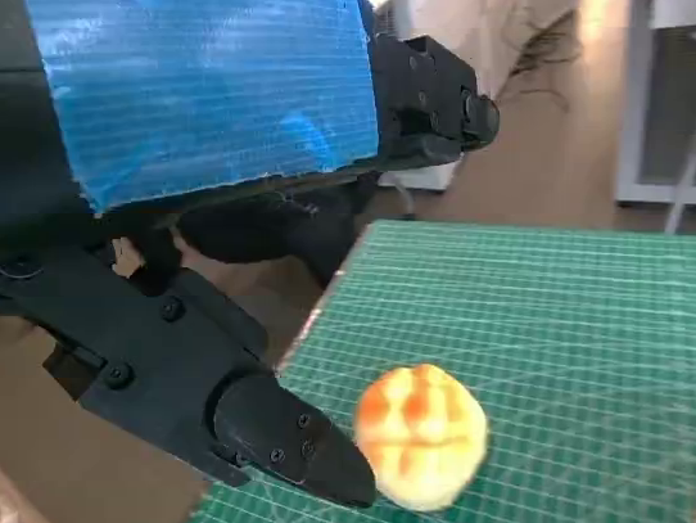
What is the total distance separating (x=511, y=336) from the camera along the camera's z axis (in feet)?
1.155

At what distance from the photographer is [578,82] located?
2.156 meters

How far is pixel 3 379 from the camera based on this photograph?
1.664 meters

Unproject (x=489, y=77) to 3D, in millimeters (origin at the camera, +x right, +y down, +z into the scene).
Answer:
(588, -762, 2056)

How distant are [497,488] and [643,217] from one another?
4.543ft

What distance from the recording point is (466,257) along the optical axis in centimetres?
42.9

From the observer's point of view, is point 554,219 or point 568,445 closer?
point 568,445

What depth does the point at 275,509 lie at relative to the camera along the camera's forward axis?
0.976 ft

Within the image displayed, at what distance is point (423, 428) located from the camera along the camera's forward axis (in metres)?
0.264

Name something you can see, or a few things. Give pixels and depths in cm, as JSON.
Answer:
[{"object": "round golden bread roll", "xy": [421, 434], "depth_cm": 26.3}]

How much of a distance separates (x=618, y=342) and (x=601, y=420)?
0.062 meters

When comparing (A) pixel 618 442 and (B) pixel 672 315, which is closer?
(A) pixel 618 442

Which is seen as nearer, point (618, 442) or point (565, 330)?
point (618, 442)

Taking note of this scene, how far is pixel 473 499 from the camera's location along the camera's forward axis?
27.3 cm

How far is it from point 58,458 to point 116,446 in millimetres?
164

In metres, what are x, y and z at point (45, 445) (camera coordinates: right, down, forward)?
(-0.825, 0.501, 1.396)

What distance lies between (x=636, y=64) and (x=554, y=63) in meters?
1.350

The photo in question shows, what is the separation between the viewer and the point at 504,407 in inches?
12.21
